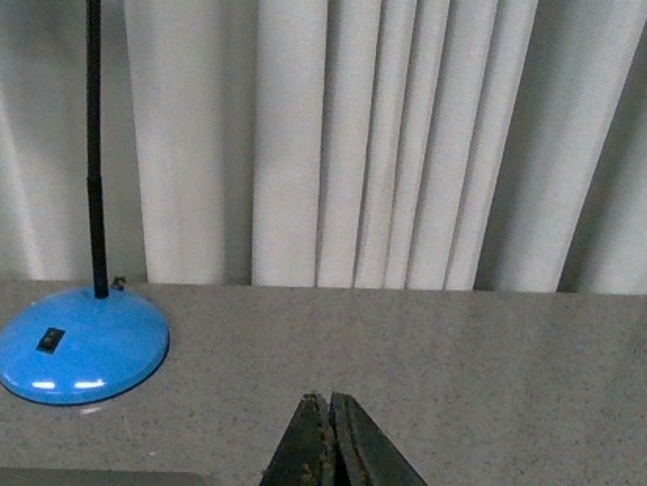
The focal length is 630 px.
- Pixel (5, 185) — depth, in centimetres? A rough figure will do. Digits only.
= 54
- Quick one: depth of pixel (472, 47), in centimetres? A rough figure will do. Digits only.
= 49
- Is pixel (417, 127) nearer to the camera than pixel (516, 196), or the other way round?
= pixel (417, 127)
- Report the depth value at pixel (390, 239). I need it in centimetres. A rough figure will do. Digits only.
= 58
